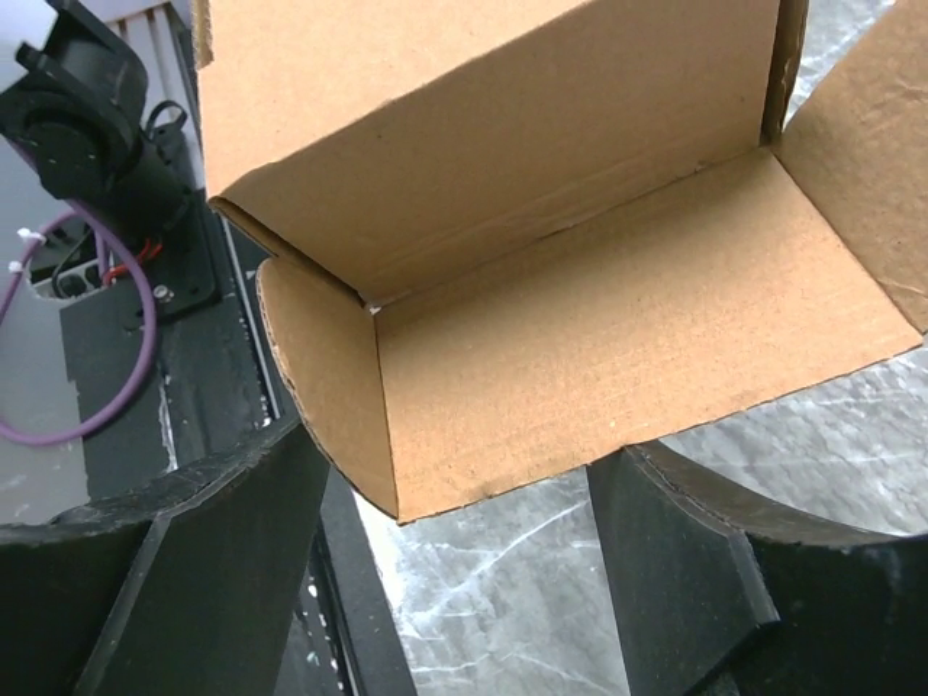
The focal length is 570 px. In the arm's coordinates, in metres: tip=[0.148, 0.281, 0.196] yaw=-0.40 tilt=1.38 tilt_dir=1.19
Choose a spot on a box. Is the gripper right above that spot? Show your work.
Box: at (543, 224)
Where the gripper would land: (454, 415)
Gap right in the picture ≈ 0.025 m
Gap up in the picture ≈ 0.032 m
Picture right, in the arm's axes = (cos(yaw), sin(yaw)) = (cos(-0.40), sin(-0.40)) = (0.921, -0.389)
Picture up, in the arm's axes = (-sin(yaw), cos(yaw)) = (0.389, 0.921)
Move = gap right × picture right + gap up × picture up = 0.025 × (0.921, -0.389) + 0.032 × (0.389, 0.921) = (0.035, 0.020) m
Goal = tip + move = (0.148, 0.281) + (0.035, 0.020) = (0.183, 0.301) m
Distance to move = √(0.035² + 0.020²) = 0.040 m
Lined up (within 0.02 m)? 0.040 ≥ 0.02, so no
